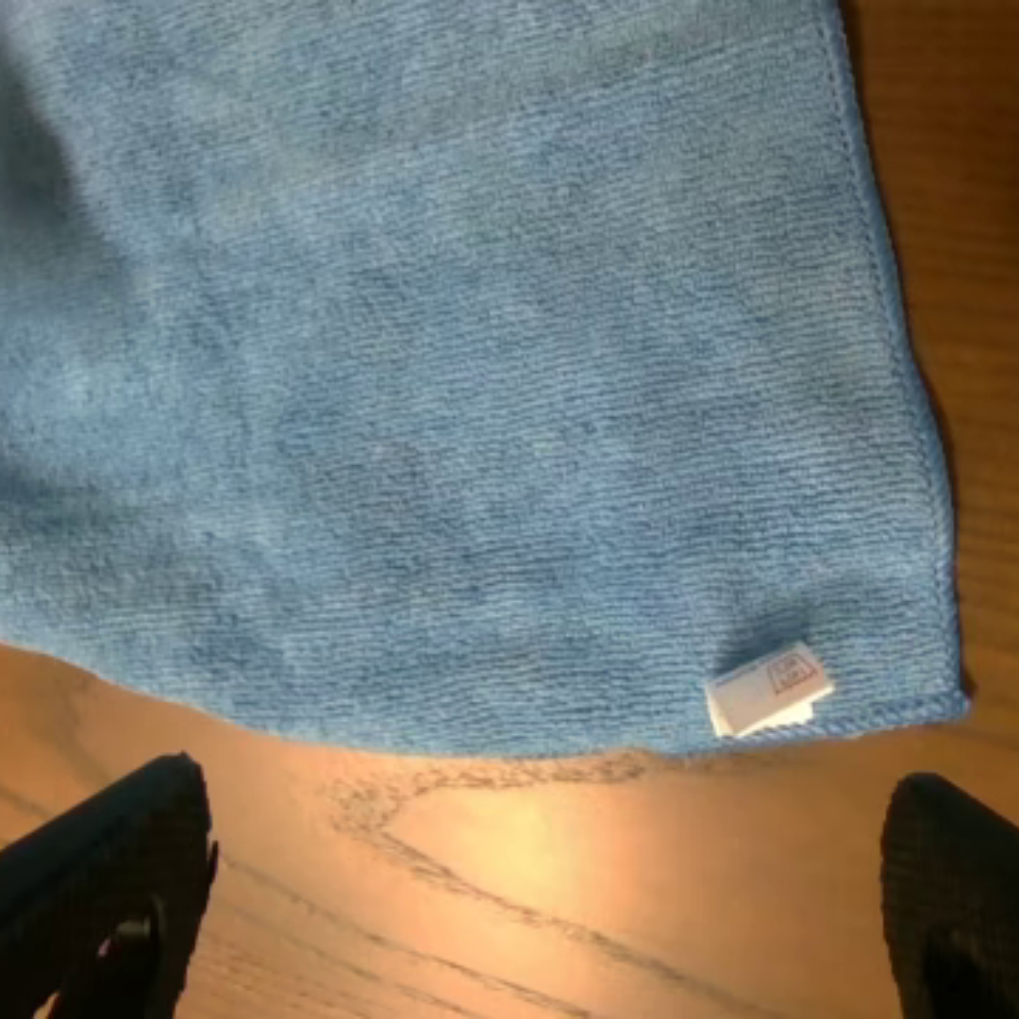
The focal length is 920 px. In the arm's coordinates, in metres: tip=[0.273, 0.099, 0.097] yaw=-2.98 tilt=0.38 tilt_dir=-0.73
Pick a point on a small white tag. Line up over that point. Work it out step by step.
Small white tag: pixel (762, 697)
Where the gripper would land: (666, 601)
Offset right in the picture ≈ 0.021 m
Offset up in the picture ≈ -0.019 m
Picture right, in the arm's axes = (cos(yaw), sin(yaw)) = (cos(-2.98), sin(-2.98)) = (-0.987, -0.161)
Picture up, in the arm's axes = (-sin(yaw), cos(yaw)) = (0.161, -0.987)
Move = offset right · picture right + offset up · picture up = 0.021 · (-0.987, -0.161) + (-0.019) · (0.161, -0.987) = (-0.024, 0.015) m
New position = tip + move = (0.273, 0.099) + (-0.024, 0.015) = (0.249, 0.114) m
Length of the move = √((-0.024)² + 0.015²) = 0.028 m
Lined up to begin with (within 0.02 m)? 0.028 ≥ 0.02, so no
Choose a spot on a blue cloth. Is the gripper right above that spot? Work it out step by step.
Blue cloth: pixel (290, 352)
Where the gripper would land: (666, 601)
Offset right in the picture ≈ -0.089 m
Offset up in the picture ≈ 0.053 m
Picture right, in the arm's axes = (cos(yaw), sin(yaw)) = (cos(-2.98), sin(-2.98)) = (-0.987, -0.161)
Picture up, in the arm's axes = (-sin(yaw), cos(yaw)) = (0.161, -0.987)
Move = offset right · picture right + offset up · picture up = -0.089 · (-0.987, -0.161) + 0.053 · (0.161, -0.987) = (0.096, -0.038) m
New position = tip + move = (0.273, 0.099) + (0.096, -0.038) = (0.369, 0.061) m
Length of the move = √(0.096² + (-0.038)²) = 0.103 m
Lined up (within 0.02 m)? 0.103 ≥ 0.02, so no
